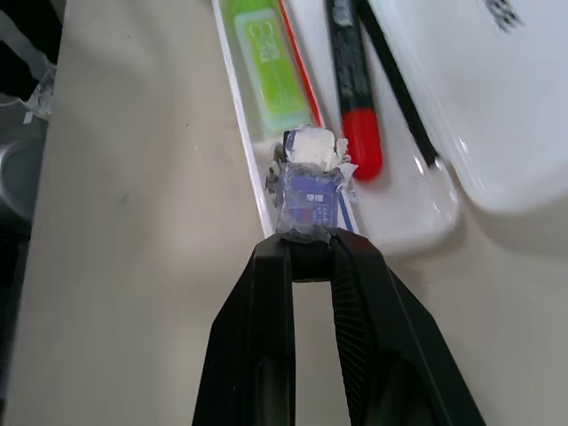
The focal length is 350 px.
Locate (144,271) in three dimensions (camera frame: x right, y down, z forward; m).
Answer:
(-0.066, 0.029, 0.169)

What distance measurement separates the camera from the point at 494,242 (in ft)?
0.534

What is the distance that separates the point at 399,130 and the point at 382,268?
0.128 metres

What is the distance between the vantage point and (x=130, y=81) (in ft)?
0.685

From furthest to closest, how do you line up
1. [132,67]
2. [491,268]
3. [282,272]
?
[132,67], [491,268], [282,272]

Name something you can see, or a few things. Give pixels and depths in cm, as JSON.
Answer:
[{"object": "small grey-white block", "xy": [308, 186], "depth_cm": 9.7}, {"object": "red cap", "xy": [359, 146], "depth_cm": 16.9}]

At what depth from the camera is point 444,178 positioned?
17.2 centimetres

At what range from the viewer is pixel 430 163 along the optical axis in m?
0.173

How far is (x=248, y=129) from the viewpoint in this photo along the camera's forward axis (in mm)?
192

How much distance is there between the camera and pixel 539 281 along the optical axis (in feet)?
0.511

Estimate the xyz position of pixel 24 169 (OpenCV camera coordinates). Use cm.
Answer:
(-22.9, -3.8, 31.0)

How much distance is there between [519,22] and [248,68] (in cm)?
12.8

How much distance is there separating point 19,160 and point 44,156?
0.157 meters

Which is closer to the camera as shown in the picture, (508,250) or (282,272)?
(282,272)

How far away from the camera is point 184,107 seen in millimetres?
203

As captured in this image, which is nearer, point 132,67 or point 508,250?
point 508,250

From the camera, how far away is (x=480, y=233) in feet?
0.540

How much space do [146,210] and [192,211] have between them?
0.94 inches
